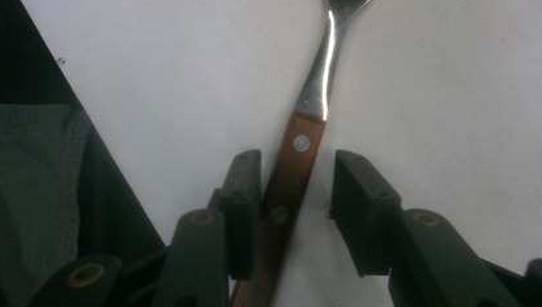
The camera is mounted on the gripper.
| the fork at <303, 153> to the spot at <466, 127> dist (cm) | 7 |
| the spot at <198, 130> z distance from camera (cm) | 11 |
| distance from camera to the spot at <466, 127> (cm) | 11 |
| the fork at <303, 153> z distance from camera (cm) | 11 |
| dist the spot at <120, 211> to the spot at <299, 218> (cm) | 11 |
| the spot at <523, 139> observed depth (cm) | 11 |
